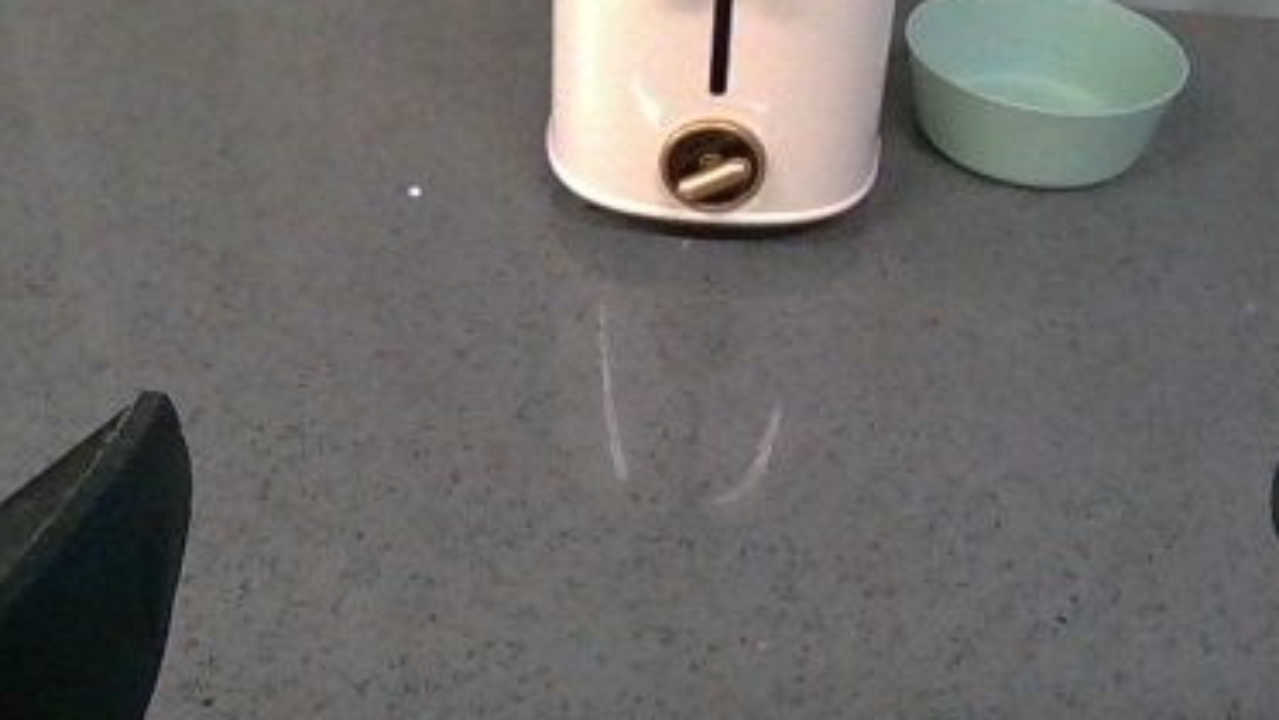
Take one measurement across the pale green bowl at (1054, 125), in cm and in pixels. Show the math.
Actual size: about 11.4 cm
Edges: (913, 85), (1184, 85)
Apparent size = 1184 - 913 = 271 px
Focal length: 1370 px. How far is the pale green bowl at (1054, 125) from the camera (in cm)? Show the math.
Depth = focal length * actual size / apparent size = 1370 * 11.4 / 271 = 57.6 cm
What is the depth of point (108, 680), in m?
0.088
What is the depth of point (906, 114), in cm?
63.9
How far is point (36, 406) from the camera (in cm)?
46.2
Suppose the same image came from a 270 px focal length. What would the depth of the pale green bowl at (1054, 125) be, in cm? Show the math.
Depth = focal length * actual size / apparent size = 270 * 11.4 / 271 = 11.4 cm
